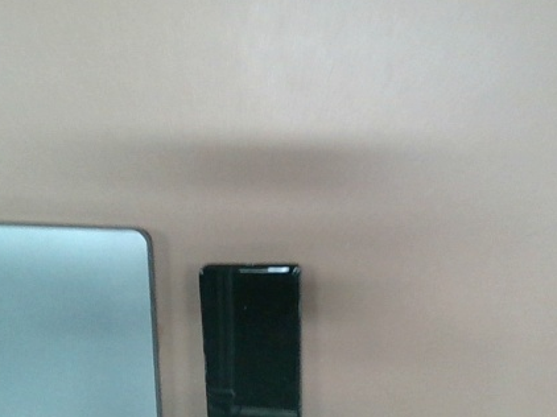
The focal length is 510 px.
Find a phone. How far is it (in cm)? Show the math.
Location: (254, 362)
Edge pixels: (204, 362), (299, 361)
Size in pixels = sqrt((299 - 204)**2 + (362 - 361)**2) = 95 px
Physical size ~ 7.1 cm
Depth = focal length * physical size / size in pixels = 510 * 7.1 / 95 = 38.1 cm
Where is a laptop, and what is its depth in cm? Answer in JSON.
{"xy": [20, 335], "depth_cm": 37.1}
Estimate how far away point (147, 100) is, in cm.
33.5
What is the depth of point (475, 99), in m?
0.336
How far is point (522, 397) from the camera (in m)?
0.398
